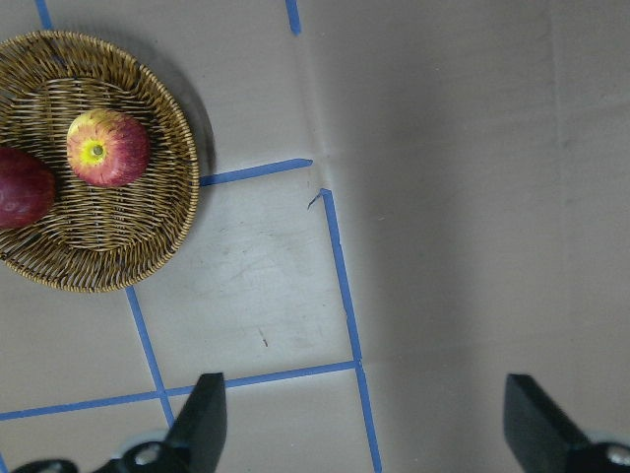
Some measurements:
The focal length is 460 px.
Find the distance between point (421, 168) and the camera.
Around 471 mm.

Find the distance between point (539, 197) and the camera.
Around 476 mm.

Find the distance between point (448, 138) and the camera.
Around 461 mm.

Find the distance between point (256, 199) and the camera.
Around 485 mm.

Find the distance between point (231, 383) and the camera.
Around 548 mm.

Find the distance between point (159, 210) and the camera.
Around 486 mm.

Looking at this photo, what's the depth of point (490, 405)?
Around 546 mm.

